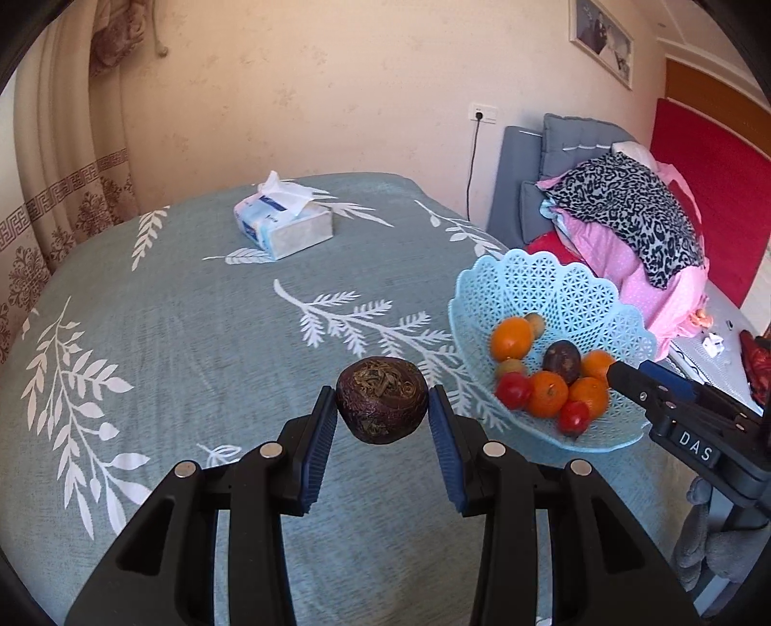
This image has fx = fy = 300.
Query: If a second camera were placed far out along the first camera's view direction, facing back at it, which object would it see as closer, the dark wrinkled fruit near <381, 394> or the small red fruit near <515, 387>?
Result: the small red fruit
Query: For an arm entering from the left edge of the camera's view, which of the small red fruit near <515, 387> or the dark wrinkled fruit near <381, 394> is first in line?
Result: the dark wrinkled fruit
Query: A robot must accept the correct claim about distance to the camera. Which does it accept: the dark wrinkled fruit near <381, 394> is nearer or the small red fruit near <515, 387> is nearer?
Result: the dark wrinkled fruit is nearer
